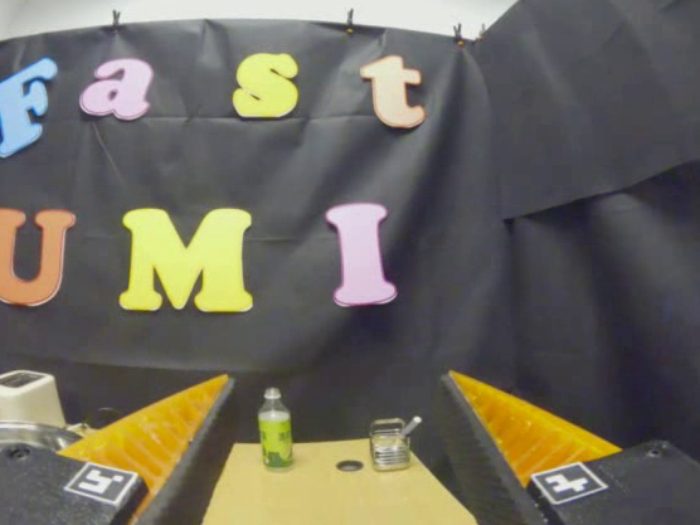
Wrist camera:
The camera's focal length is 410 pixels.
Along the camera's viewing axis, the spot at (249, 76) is 1109 mm out.
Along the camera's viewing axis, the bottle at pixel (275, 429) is 697 mm out.
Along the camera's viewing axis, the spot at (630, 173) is 681 mm out.
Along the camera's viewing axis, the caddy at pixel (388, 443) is 710 mm out.
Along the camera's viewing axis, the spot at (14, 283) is 813 mm out.
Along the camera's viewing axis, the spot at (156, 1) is 1257 mm out.
